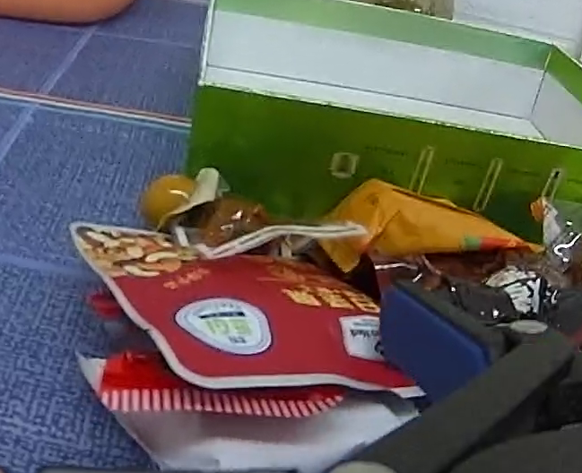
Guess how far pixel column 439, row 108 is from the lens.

50.0 cm.

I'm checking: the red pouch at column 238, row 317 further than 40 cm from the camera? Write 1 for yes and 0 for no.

0

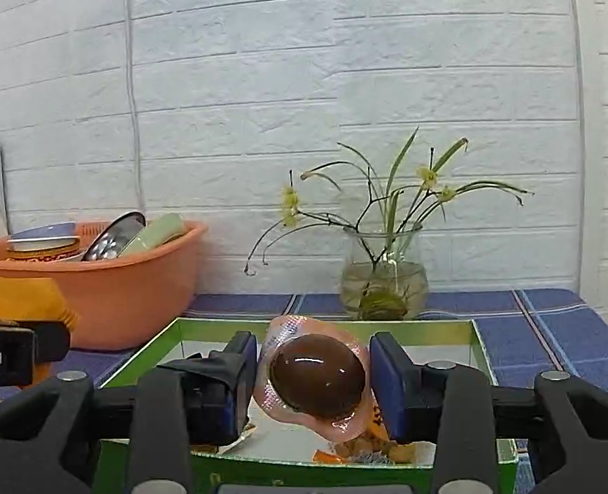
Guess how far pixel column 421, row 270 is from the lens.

60.8 cm.

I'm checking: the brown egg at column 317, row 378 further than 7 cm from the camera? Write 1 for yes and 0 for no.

1

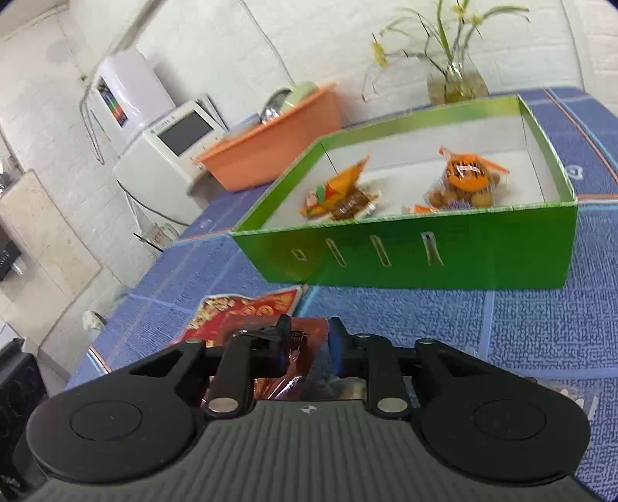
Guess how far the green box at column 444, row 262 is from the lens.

16.9 cm.

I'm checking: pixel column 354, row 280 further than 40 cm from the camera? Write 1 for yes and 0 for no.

0

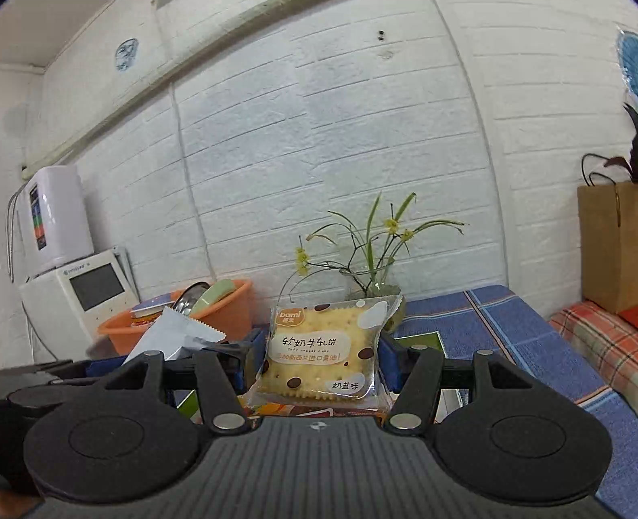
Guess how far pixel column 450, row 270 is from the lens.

57.1 cm.

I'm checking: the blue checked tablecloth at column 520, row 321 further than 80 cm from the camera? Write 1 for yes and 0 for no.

0

